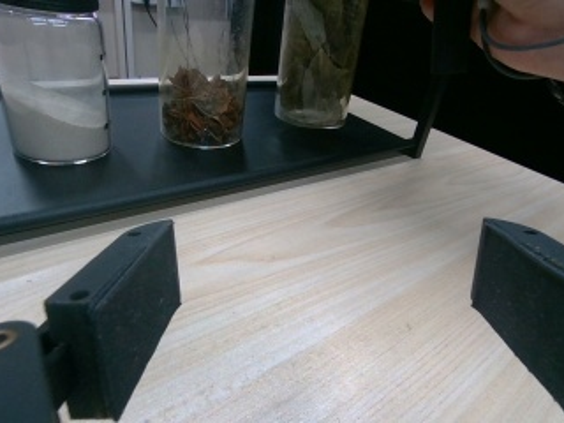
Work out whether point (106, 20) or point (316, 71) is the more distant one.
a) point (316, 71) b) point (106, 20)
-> b
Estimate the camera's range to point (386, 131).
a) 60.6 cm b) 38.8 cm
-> b
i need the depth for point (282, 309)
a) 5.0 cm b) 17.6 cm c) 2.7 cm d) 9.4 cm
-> b
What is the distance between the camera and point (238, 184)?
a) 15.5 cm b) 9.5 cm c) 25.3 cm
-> c
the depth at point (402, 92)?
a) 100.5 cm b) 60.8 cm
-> a
